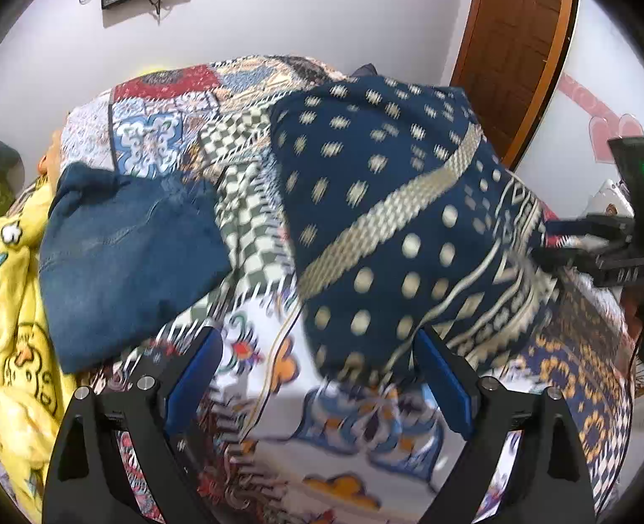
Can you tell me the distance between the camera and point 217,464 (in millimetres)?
107

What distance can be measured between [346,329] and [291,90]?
0.409m

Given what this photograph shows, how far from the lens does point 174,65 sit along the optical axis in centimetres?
75.8

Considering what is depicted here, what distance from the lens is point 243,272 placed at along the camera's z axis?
187mm

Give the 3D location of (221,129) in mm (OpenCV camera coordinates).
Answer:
(-147, -194, 319)

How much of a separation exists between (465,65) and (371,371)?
88.70 inches

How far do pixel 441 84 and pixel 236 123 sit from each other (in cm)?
214.0

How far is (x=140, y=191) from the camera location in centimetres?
28.7

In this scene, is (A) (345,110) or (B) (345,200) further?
(A) (345,110)

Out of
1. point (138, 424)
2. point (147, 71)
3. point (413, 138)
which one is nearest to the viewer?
point (138, 424)

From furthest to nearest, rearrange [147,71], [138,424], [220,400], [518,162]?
[518,162], [147,71], [220,400], [138,424]

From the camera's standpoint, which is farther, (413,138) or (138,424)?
(413,138)

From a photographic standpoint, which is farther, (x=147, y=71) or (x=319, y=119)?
(x=147, y=71)

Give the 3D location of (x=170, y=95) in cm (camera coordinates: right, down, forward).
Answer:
(-29.5, -32.7, 35.9)

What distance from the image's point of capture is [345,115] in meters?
0.151

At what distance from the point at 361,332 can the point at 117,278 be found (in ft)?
0.767

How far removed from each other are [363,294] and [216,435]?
12.3cm

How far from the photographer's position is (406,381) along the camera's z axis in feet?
0.401

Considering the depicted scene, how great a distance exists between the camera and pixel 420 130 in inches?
6.40

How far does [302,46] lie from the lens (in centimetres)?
99.7

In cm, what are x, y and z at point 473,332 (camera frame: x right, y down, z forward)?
(8.0, 3.7, 11.5)

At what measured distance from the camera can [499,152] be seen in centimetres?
145.4

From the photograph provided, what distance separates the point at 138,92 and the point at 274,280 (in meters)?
0.489
